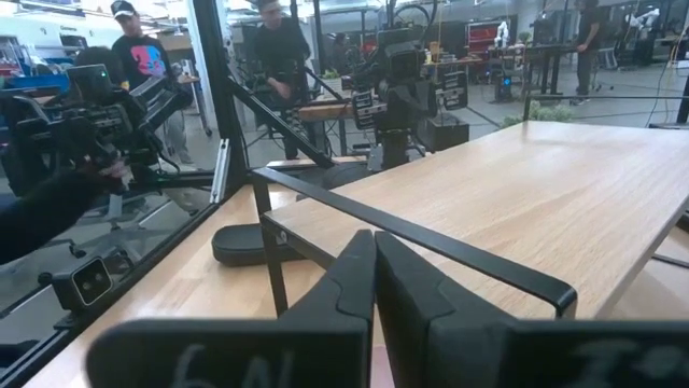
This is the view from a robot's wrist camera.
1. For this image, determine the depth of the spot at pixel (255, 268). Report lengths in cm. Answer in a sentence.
Seen from the camera, the spot at pixel (255, 268) lies at a depth of 45.9 centimeters.
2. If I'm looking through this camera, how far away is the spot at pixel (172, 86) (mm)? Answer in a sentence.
Seen from the camera, the spot at pixel (172, 86) lies at a depth of 1042 millimeters.
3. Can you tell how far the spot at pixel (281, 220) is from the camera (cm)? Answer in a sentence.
In camera coordinates, the spot at pixel (281, 220) has a depth of 23.7 centimeters.
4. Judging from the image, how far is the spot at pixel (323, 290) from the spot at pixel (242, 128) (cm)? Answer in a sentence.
Taking depth into account, the spot at pixel (323, 290) and the spot at pixel (242, 128) are 80.1 centimeters apart.
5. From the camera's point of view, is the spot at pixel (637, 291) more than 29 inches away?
no
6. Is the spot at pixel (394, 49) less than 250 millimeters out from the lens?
no
